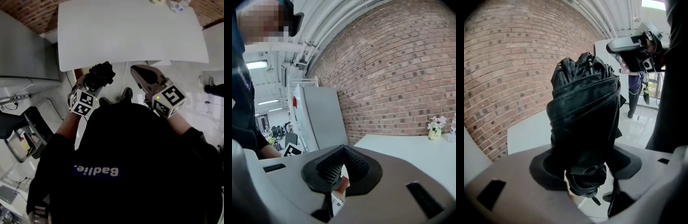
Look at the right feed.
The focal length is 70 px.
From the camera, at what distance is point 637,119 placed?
4.515ft

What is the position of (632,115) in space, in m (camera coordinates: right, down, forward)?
(1.434, 0.090, 1.310)

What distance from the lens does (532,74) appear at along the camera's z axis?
1.790ft

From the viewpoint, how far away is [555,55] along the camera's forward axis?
642 millimetres

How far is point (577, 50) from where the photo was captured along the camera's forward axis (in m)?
0.86

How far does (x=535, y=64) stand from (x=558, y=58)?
324 mm

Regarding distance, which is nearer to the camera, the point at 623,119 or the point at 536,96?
the point at 536,96

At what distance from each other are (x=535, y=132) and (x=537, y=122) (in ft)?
0.42

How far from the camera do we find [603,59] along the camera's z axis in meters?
1.14

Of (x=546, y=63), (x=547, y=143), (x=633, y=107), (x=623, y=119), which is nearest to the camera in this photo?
(x=547, y=143)

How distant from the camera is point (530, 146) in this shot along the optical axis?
12.20 inches

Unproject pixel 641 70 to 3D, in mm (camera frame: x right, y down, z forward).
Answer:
(185, -124, 115)

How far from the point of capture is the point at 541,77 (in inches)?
24.27

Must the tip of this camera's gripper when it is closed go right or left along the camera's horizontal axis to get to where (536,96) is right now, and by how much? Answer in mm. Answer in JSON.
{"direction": "left", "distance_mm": 431}

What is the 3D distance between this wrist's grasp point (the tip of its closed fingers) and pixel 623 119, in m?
1.88

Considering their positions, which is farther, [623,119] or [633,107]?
[623,119]

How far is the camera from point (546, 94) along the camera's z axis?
71.2 centimetres

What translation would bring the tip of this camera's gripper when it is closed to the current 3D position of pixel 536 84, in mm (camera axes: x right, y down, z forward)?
(-427, -323, 498)

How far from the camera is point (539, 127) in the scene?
458 mm

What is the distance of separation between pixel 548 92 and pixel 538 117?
304mm

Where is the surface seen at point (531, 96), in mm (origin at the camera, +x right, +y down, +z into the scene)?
(-443, -144, 593)

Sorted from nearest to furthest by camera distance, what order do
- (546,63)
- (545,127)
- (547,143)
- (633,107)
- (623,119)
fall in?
(547,143)
(545,127)
(546,63)
(633,107)
(623,119)

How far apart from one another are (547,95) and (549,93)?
4.2 cm

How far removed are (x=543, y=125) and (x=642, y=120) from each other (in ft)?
7.45

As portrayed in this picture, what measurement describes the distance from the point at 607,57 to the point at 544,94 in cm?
146.7

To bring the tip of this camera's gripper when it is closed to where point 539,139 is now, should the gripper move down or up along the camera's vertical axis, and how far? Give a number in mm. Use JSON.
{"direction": "down", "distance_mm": 106}

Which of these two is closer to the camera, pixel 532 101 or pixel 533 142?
pixel 533 142
